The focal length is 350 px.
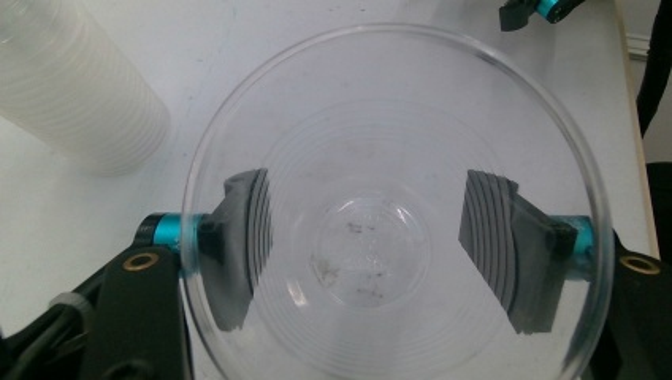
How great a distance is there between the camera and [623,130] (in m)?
0.22

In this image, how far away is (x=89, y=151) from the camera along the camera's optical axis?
0.688 ft

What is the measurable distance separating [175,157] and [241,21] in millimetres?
135

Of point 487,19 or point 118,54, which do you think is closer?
point 118,54

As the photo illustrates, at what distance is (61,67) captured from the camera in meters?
0.17

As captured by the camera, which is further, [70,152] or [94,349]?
[70,152]

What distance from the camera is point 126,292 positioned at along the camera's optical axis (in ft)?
0.20

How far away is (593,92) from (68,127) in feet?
1.09

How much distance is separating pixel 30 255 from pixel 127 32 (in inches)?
7.70

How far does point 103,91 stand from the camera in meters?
0.19

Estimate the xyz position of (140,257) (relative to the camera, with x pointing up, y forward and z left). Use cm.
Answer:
(-1.4, 7.3, 4.2)

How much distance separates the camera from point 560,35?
10.15 inches

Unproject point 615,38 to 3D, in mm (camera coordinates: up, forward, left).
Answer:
(112, 253, -207)

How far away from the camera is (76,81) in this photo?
17.5cm

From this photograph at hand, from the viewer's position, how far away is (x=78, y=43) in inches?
6.72

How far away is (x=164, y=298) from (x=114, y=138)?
190 mm

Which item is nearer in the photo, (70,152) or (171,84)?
(70,152)
